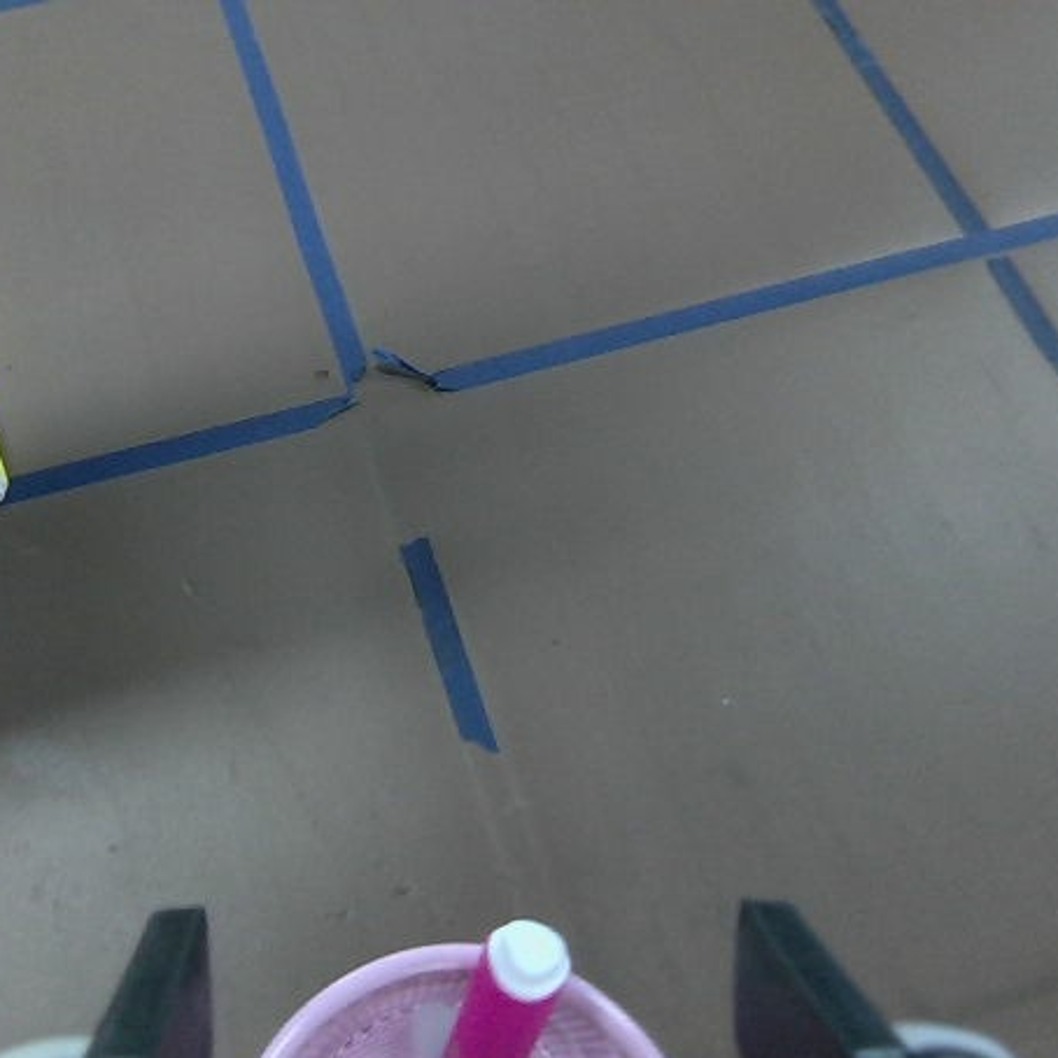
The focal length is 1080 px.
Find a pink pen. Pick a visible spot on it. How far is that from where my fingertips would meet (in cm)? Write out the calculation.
Where the fingertips would meet: at (470, 957), depth ≈ 16.0 cm
Pink pen: at (520, 972), depth ≈ 19.3 cm
Forward = object depth − fingertip depth = 19.3 − 16.0 = 3.3 cm
Right of the fingertips ≈ 1.1 cm
Down from the fingertips ≈ 1.5 cm
Straight-line distance = √(forward² + right² + down²) = √(3.3² + 1.1² + 1.5²) = 3.8 cm
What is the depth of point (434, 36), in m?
0.451
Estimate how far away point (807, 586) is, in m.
0.345
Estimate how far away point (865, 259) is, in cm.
39.9
